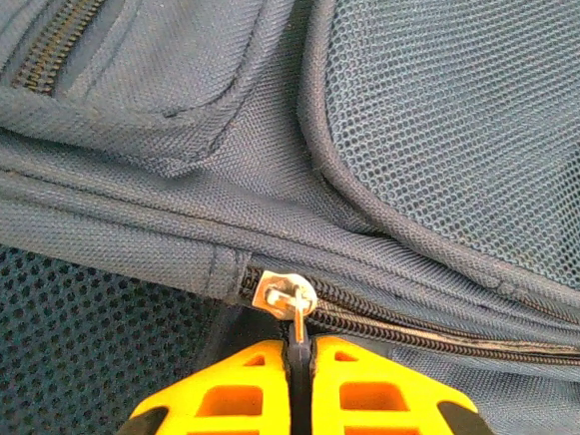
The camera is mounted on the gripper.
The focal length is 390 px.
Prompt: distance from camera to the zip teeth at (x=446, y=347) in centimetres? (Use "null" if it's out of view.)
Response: The camera is 10.2 centimeters from the zip teeth at (x=446, y=347).

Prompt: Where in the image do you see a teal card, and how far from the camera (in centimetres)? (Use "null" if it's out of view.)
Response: null

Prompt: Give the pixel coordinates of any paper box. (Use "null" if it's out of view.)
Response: null

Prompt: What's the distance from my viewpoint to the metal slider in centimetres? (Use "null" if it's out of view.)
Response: About 8.2 centimeters from the camera.

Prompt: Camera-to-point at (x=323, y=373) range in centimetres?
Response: Depth: 7.2 centimeters.

